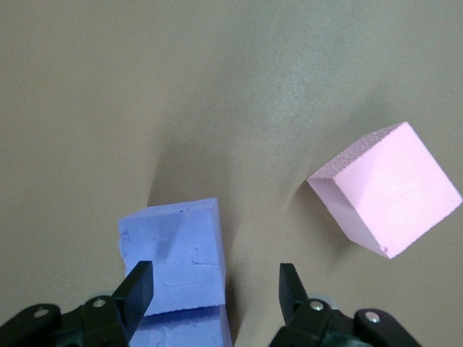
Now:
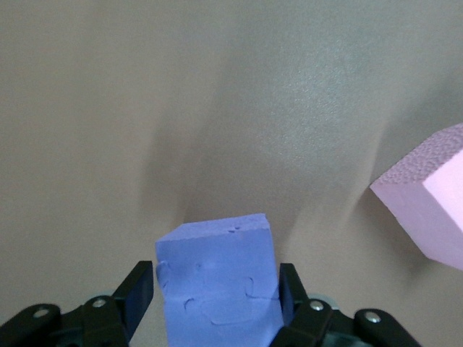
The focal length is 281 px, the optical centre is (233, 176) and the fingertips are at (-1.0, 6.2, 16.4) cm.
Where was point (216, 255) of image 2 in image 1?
[168, 230]
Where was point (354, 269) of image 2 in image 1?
[290, 248]
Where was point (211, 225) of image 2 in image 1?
[168, 207]
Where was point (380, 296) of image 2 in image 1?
[311, 271]
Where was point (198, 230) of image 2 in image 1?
[155, 211]
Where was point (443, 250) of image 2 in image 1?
[355, 233]
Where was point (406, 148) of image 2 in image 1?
[338, 149]
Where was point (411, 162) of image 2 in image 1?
[336, 161]
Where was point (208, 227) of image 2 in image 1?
[165, 208]
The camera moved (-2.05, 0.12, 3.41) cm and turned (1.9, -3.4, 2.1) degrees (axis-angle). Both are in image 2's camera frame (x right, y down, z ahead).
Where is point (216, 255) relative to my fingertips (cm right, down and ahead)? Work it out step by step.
In image 1: (168, 230)
Lens distortion: small
Without the rotation = (168, 230) rotated by (-1.9, 3.4, -2.1) degrees = (187, 241)
Shift in x = 187 − 216 = -29 px
Pixels from centre = 187 − 233 = -46 px
Depth = (focal length × move right − pixels from centre × move ahead) ÷ shift = (281 × (-2.05) − (-46) × 3.41) ÷ (-29) = (-576.05 − (-156.86)) ÷ (-29) = -419.19 ÷ (-29) = 14.5 cm
Right of the camera = (x − centre x) × depth ÷ focal length = (216 − 233) × 14.5 ÷ 281 = -0.9 cm
Down from the camera = (y − centre y) × depth ÷ focal length = (255 − 176) × 14.5 ÷ 281 = 4.1 cm
Offset = (right, down, depth) − fingertips = (-0.9, 4.1, 14.5) − (-1.0, 6.2, 16.4) = (0.1, -2.1, -1.9) cm
Between the fingers? no
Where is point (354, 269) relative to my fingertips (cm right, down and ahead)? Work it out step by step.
In image 1: (290, 248)
Lens distortion: small
Without the rotation = (290, 248) rotated by (-1.9, 3.4, -2.1) degrees = (311, 257)
Shift in x = 311 − 354 = -43 px
Pixels from centre = 311 − 233 = 78 px
Depth = (focal length × move right − pixels from centre × move ahead) ÷ shift = (281 × (-2.05) − 78 × 3.41) ÷ (-43) = (-576.05 − 265.98) ÷ (-43) = -842.03 ÷ (-43) = 19.6 cm
Right of the camera = (x − centre x) × depth ÷ focal length = (354 − 233) × 19.6 ÷ 281 = 8.4 cm
Down from the camera = (y − centre y) × depth ÷ focal length = (269 − 176) × 19.6 ÷ 281 = 6.5 cm
Offset = (right, down, depth) − fingertips = (8.4, 6.5, 19.6) − (-1.0, 6.2, 16.4) = (9.4, 0.3, 3.2) cm
Between the fingers? no
